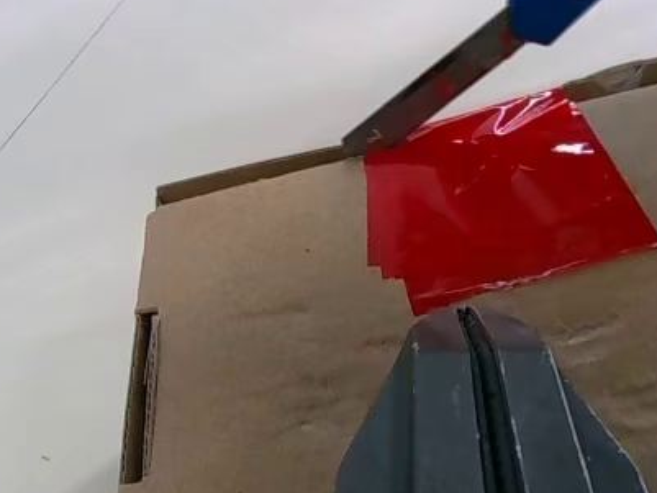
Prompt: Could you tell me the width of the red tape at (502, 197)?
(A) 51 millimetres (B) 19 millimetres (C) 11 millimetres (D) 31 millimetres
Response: (A) 51 millimetres

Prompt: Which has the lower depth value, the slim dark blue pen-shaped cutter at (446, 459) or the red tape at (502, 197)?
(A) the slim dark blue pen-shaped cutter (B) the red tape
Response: (A) the slim dark blue pen-shaped cutter

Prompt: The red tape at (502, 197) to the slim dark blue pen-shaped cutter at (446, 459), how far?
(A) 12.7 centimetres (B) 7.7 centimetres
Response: (B) 7.7 centimetres

